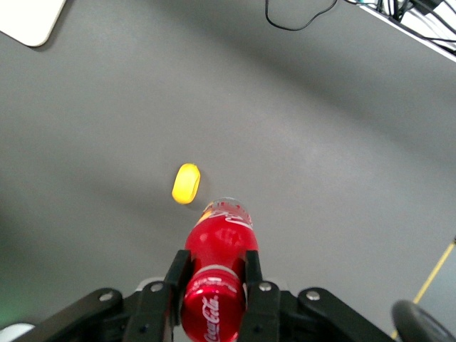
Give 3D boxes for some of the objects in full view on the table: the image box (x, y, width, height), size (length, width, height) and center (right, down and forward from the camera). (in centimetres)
1. yellow plastic object: [172, 163, 28, 41], [7.9, 4.5, 4.7], [-8.0, 2.5, 55.1] cm

